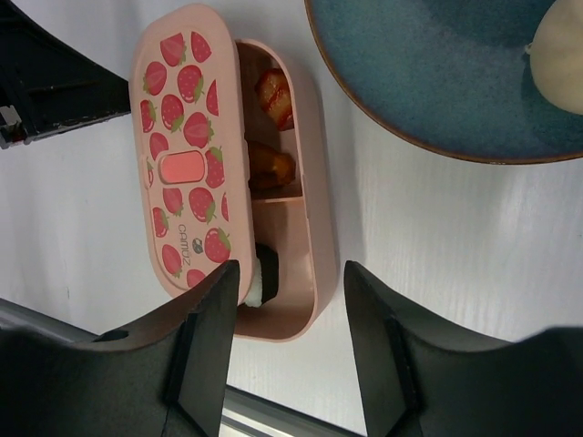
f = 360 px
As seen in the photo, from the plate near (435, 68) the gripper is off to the left.
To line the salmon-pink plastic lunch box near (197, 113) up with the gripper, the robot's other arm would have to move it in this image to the right.
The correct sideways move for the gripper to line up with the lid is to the left.
